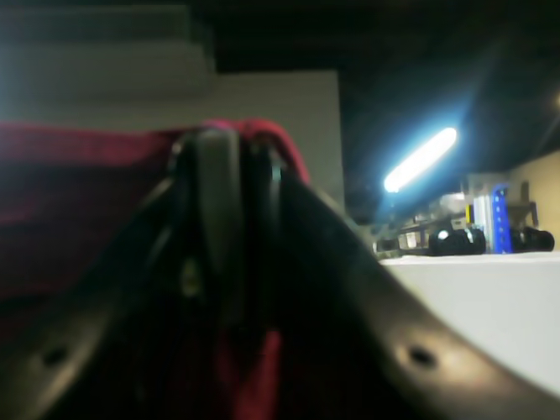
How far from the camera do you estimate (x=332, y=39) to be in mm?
3588

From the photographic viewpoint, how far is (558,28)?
12.096 feet

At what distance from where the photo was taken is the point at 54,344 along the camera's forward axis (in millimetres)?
58

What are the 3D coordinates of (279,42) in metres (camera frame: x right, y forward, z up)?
(-0.016, 3.567, 1.305)

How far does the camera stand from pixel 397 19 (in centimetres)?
346.1

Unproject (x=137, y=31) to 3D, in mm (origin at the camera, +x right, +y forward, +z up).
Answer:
(-1011, 3143, 1259)

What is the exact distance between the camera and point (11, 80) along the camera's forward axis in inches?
133.73

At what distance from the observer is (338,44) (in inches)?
144.03

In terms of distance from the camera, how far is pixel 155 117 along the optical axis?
150.53 inches

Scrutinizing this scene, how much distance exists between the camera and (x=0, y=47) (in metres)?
3.10

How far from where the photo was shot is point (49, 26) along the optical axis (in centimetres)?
301.5

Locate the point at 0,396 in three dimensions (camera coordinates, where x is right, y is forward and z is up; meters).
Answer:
(-0.032, 0.050, -0.021)
